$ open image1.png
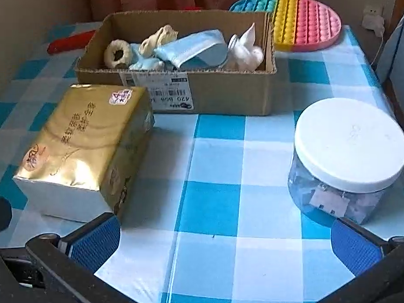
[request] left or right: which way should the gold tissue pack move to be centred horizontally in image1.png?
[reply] Right.
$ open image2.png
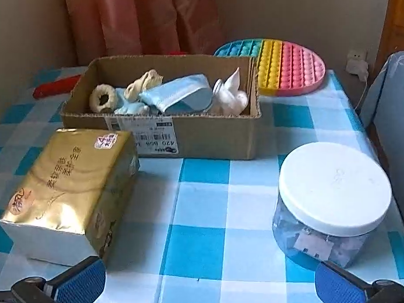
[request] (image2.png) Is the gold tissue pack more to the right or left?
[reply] Left.
